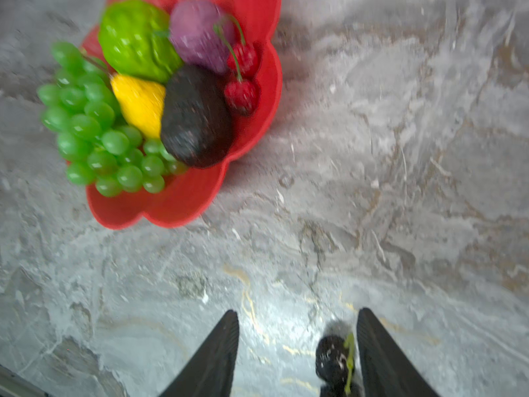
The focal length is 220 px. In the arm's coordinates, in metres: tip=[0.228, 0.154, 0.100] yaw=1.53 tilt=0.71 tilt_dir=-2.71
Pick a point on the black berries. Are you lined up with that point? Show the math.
Black berries: pixel (331, 357)
Spot straight below the gripper: (332, 279)
Offset right in the picture ≈ 0.001 m
Offset up in the picture ≈ -0.046 m
Picture right, in the arm's axes = (cos(yaw), sin(yaw)) = (cos(1.53), sin(1.53)) = (0.041, 0.999)
Picture up, in the arm's axes = (-sin(yaw), cos(yaw)) = (-0.999, 0.041)
Move = offset right · picture right + offset up · picture up = 0.001 · (0.041, 0.999) + (-0.046) · (-0.999, 0.041) = (0.046, -0.001) m
New position = tip + move = (0.228, 0.154) + (0.046, -0.001) = (0.274, 0.153) m
Distance to move = √(0.046² + (-0.001)²) = 0.046 m
Lined up (within 0.02 m)? 0.046 ≥ 0.02, so no
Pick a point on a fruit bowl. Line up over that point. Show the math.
Fruit bowl: pixel (185, 202)
Spot straight below the gripper: (332, 279)
Offset right in the picture ≈ -0.113 m
Offset up in the picture ≈ 0.057 m
Picture right, in the arm's axes = (cos(yaw), sin(yaw)) = (cos(1.53), sin(1.53)) = (0.041, 0.999)
Picture up, in the arm's axes = (-sin(yaw), cos(yaw)) = (-0.999, 0.041)
Move = offset right · picture right + offset up · picture up = -0.113 · (0.041, 0.999) + 0.057 · (-0.999, 0.041) = (-0.062, -0.111) m
New position = tip + move = (0.228, 0.154) + (-0.062, -0.111) = (0.166, 0.043) m
Distance to move = √((-0.062)² + (-0.111)²) = 0.127 m
Lined up before the move (within 0.02 m)? 0.127 ≥ 0.02, so no
